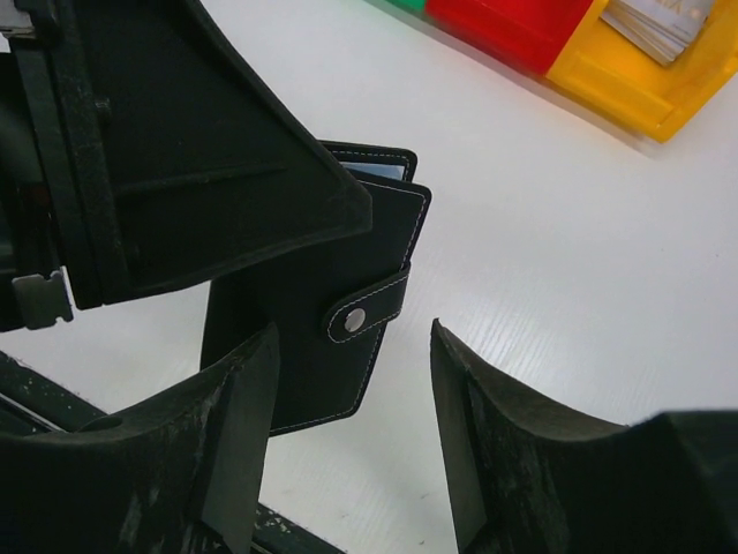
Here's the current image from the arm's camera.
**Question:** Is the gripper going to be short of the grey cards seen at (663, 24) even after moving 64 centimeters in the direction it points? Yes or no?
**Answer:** No

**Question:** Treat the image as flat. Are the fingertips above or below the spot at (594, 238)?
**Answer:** The fingertips appear below the spot at (594, 238) in the image.

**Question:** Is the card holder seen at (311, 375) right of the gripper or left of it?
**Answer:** Easy: left.

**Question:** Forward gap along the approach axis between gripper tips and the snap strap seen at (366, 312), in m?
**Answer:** Still 0.017 meters.

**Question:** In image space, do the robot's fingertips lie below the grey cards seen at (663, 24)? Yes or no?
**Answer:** Yes.

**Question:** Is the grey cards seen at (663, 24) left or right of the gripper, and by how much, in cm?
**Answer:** Maybe 26.9 centimeters right.

